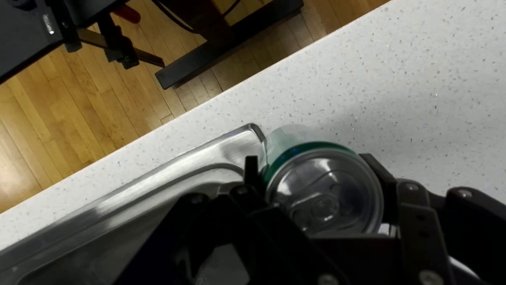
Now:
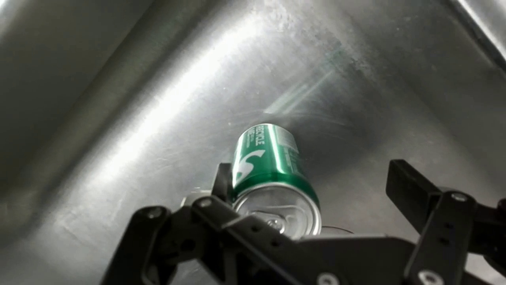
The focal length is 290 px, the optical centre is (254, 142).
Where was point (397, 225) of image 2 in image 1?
out of view
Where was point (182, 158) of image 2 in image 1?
hidden
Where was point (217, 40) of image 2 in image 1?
hidden
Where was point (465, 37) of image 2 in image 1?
hidden
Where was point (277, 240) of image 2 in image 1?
on the gripper
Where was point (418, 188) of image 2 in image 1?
on the gripper
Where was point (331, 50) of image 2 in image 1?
hidden
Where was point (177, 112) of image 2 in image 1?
hidden
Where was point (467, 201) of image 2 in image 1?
on the gripper
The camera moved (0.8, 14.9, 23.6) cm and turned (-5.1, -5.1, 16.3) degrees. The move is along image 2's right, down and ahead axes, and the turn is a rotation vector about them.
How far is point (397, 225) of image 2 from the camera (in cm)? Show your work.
In image 1: out of view, so can't triangulate
Depth ≈ 25.0 cm
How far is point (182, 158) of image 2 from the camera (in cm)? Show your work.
In image 1: hidden, so can't triangulate
Depth ≈ 25.5 cm
